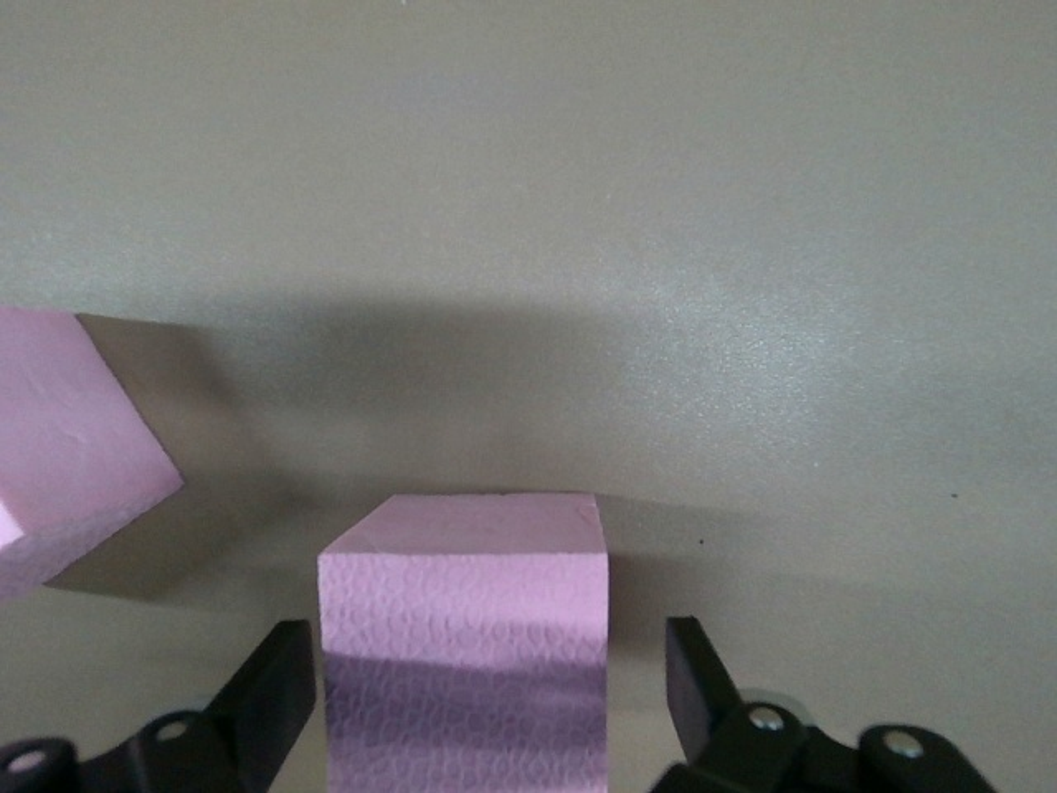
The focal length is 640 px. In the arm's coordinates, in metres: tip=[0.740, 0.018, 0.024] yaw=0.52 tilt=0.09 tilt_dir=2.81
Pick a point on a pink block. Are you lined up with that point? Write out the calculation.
Pink block: at (464, 603)
Spot straight below the gripper: (489, 632)
Error right in the picture ≈ -0.001 m
Error up in the picture ≈ 0.018 m
Picture right, in the arm's axes = (cos(yaw), sin(yaw)) = (cos(0.52), sin(0.52)) = (0.868, 0.497)
Picture up, in the arm's axes = (-sin(yaw), cos(yaw)) = (-0.497, 0.868)
Move = error right · picture right + error up · picture up = -0.001 · (0.868, 0.497) + 0.018 · (-0.497, 0.868) = (-0.010, 0.015) m
New position = tip + move = (0.740, 0.018) + (-0.010, 0.015) = (0.730, 0.033) m
Length of the move = √((-0.010)² + 0.015²) = 0.018 m
Lined up (within 0.02 m)? 0.018 < 0.02, so yes
